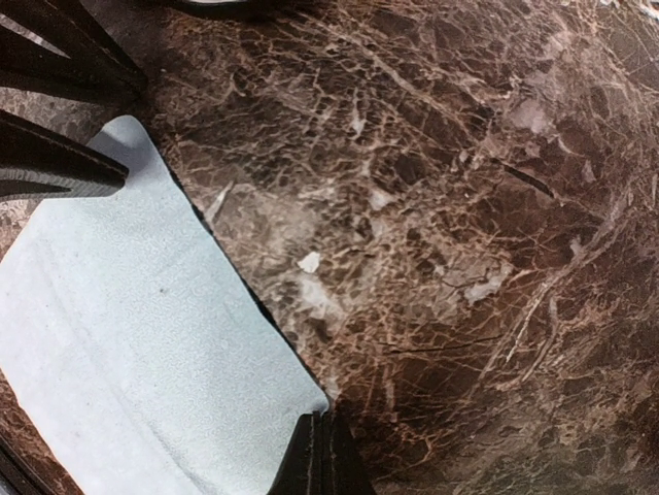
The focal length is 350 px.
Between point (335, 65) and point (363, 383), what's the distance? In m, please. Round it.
0.09
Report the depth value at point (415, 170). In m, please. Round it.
0.09
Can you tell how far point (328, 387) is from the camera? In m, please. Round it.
0.10
